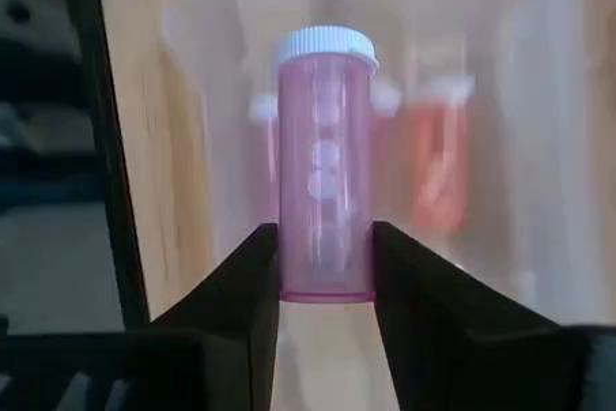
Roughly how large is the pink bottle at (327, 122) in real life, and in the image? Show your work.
Actual size ≈ 6.1 cm
Endpoints: (327, 26), (327, 302)
Size in the image = 302 − 26 = 276 px
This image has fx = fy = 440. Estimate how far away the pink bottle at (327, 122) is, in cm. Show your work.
Distance from the camera = focal length × actual size / size in the image = 440 × 6.1 / 276 = 9.7 cm
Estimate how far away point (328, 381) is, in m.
0.237
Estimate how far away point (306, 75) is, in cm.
10.1
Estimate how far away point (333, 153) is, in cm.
9.6
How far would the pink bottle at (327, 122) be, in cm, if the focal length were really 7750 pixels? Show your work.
Distance from the camera = focal length × actual size / size in the image = 7750 × 6.1 / 276 = 171.3 cm
